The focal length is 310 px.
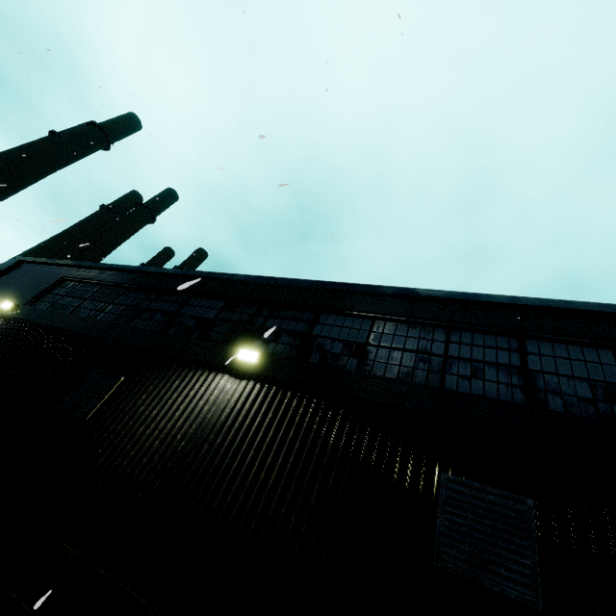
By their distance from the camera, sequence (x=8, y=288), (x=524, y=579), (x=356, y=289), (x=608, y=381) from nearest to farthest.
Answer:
1. (x=524, y=579)
2. (x=608, y=381)
3. (x=356, y=289)
4. (x=8, y=288)

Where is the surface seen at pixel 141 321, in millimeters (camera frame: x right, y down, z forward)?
(-4482, 375, 8266)

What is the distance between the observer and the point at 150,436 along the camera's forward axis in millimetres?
5453

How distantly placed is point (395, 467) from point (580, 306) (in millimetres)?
4326

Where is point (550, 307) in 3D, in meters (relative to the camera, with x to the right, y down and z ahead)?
(4.34, -0.01, 5.53)

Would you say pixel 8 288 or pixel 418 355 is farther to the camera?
pixel 8 288

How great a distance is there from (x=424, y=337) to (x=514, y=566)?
3.44m

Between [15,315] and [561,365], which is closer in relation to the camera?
[561,365]

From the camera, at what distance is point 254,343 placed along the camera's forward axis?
6793 millimetres

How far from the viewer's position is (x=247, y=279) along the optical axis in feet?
26.8

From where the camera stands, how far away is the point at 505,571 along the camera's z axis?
10.8ft

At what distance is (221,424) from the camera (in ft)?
17.5

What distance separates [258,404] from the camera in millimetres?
5457

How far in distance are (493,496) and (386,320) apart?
3.43m

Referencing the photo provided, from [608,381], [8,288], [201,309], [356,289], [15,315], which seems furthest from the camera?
[8,288]

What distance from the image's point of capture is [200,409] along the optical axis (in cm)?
564

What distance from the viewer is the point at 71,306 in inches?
379

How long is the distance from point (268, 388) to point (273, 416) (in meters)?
0.59

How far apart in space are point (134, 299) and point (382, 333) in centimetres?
731

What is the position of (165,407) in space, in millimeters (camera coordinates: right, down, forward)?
(-2712, 1890, 5844)

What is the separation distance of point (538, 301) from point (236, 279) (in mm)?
6746

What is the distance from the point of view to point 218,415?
18.0ft

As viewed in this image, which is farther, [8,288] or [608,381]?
[8,288]
